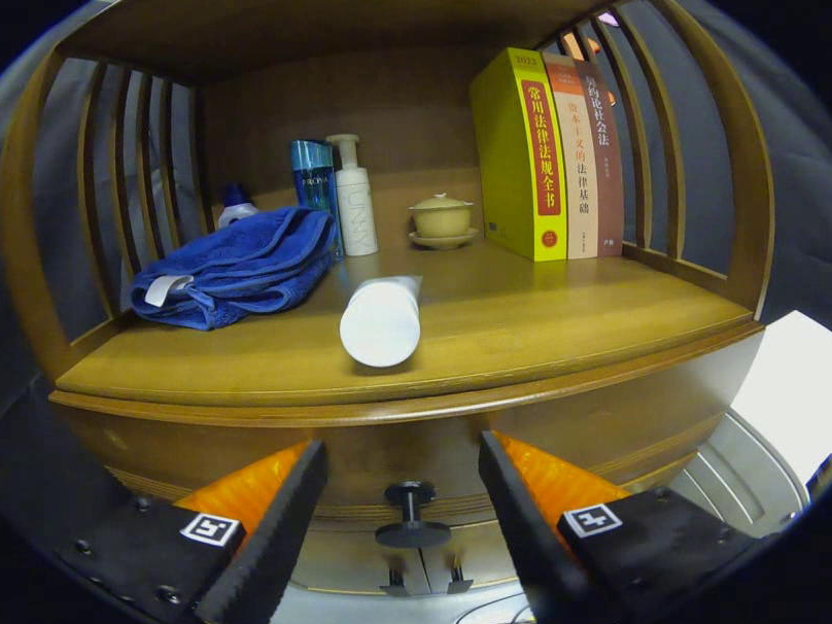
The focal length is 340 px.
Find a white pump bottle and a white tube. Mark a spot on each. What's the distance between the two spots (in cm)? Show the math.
White pump bottle: at (354, 196), depth ≈ 40.4 cm
White tube: at (382, 319), depth ≈ 15.3 cm
Difference across the image ≈ 17.8 cm
Depth difference = 40.4 − 15.3 = 25.1 cm
Total distance = √(difference across the image² + depth difference²) = √(17.8² + 25.1²) = 30.8 cm
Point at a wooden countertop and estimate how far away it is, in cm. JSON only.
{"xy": [555, 327], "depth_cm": 18.0}
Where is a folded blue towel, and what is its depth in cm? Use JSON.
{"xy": [237, 272], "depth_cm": 23.4}
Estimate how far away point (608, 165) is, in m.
0.277
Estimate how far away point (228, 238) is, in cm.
26.1
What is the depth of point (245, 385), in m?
0.156
